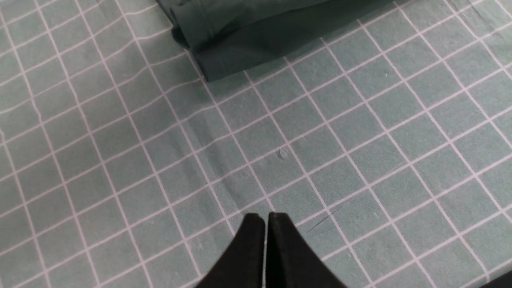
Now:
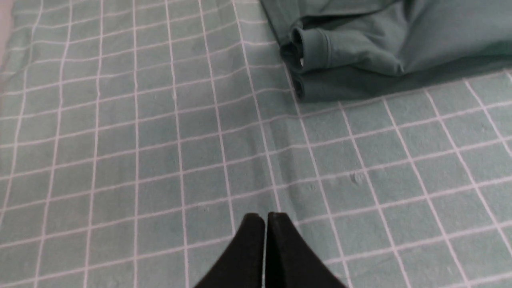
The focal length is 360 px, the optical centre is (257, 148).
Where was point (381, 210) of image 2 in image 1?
[309, 177]
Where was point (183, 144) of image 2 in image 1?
[108, 164]
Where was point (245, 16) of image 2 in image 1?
[130, 7]
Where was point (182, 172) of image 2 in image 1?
[116, 193]
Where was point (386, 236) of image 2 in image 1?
[318, 200]
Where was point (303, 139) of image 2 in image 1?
[225, 128]
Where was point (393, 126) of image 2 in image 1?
[304, 93]
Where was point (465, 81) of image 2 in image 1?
[363, 27]
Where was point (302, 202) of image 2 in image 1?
[238, 191]
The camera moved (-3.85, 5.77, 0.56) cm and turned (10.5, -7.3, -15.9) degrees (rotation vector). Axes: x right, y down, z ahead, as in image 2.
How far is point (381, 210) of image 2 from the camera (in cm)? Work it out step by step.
In image 1: (309, 177)
Lens distortion: small
Corrected for the turn = (309, 177) rotated by (-10.5, 7.3, 15.9) degrees = (339, 267)
Shift in y = 267 - 210 = 57 px
Pixels from centre = 267 - 148 = 119 px
Depth = (focal length * move down - pixels from centre * move ahead) / shift = (360 * 5.77 - 119 * 0.56) / 57 = (2077.2 - 66.64) / 57 = 2010.56 / 57 = 35.3 cm
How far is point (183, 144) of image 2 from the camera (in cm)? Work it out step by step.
In image 1: (108, 164)
Lens distortion: small
Corrected for the turn = (108, 164) rotated by (-10.5, 7.3, 15.9) degrees = (149, 194)
Shift in y = 194 - 144 = 50 px
Pixels from centre = 194 - 148 = 46 px
Depth = (focal length * move down - pixels from centre * move ahead) / shift = (360 * 5.77 - 46 * 0.56) / 50 = (2077.2 - 25.76) / 50 = 2051.44 / 50 = 41.0 cm
